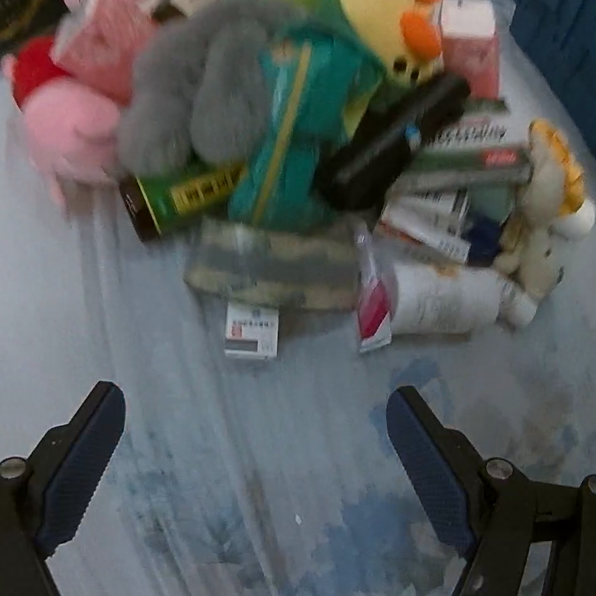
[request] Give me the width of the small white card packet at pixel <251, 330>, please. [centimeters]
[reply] 3 cm.
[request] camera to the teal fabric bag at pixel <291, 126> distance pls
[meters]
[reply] 0.20 m.
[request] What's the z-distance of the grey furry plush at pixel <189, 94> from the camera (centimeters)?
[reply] 20 cm.
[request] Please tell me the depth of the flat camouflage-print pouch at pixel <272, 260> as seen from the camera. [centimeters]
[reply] 21 cm.
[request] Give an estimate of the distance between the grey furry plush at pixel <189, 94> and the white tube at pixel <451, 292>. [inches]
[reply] 8 in.
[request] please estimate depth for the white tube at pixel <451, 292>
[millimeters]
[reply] 222 mm.
